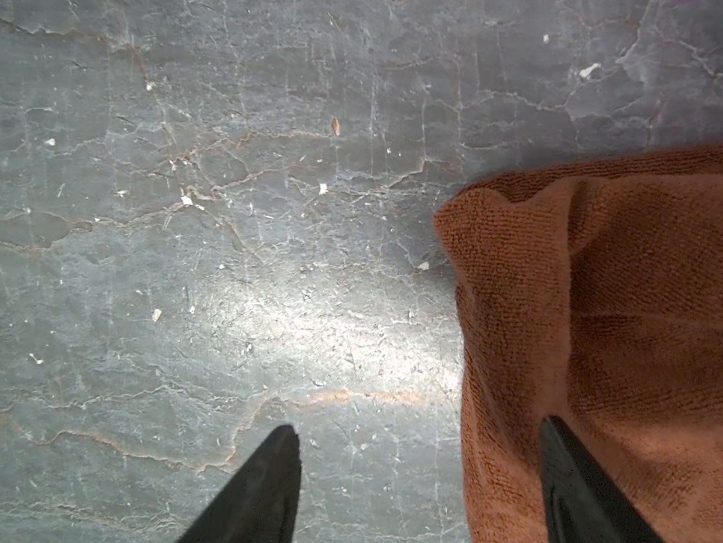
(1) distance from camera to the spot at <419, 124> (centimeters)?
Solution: about 14.9 cm
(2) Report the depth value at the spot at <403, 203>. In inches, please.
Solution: about 6.2 in
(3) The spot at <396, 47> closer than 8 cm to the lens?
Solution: no
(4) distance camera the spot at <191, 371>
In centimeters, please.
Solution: about 20.0 cm
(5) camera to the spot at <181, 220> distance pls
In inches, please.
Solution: about 7.3 in
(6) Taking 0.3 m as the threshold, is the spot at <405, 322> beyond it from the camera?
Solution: no
